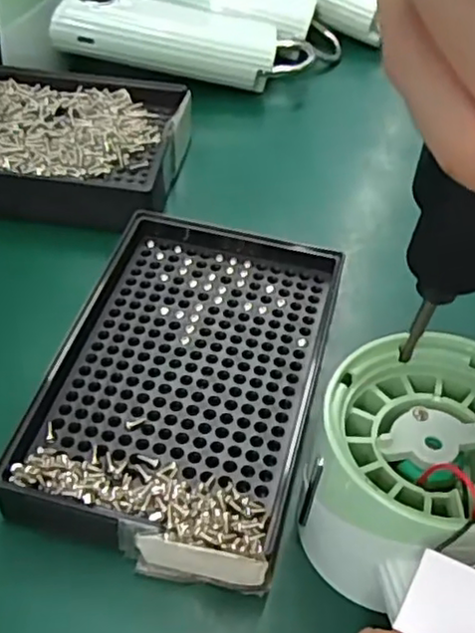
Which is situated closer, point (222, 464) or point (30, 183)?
point (222, 464)

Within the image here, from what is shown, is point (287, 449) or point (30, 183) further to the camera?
point (30, 183)

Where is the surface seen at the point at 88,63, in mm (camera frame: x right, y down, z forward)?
(-85, -139, 393)

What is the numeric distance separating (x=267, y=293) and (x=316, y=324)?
0.025m

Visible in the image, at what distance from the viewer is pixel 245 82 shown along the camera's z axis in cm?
39.5

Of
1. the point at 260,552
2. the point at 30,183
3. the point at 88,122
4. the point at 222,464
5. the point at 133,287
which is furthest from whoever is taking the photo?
the point at 88,122

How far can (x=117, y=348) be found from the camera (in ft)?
0.799

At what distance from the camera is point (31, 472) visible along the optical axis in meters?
0.198

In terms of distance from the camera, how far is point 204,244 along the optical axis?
286 millimetres

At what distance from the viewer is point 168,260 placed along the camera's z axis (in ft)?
0.918

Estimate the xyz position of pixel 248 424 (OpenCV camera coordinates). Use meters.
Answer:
(0.004, 0.038, 0.222)

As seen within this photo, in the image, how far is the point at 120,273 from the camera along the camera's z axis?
0.894ft

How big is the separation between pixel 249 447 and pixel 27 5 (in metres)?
0.271

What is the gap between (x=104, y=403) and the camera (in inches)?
8.89

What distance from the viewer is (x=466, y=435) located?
182 mm

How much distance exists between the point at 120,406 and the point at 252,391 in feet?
0.154

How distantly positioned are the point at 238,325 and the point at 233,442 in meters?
0.054

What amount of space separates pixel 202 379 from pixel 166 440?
29mm

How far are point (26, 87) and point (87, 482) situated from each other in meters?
0.241

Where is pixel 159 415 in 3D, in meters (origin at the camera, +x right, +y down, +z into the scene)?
(-0.027, 0.035, 0.222)

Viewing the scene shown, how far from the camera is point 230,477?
0.680 ft

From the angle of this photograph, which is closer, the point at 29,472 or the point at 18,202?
the point at 29,472

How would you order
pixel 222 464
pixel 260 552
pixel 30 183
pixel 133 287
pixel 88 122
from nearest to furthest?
pixel 260 552 → pixel 222 464 → pixel 133 287 → pixel 30 183 → pixel 88 122
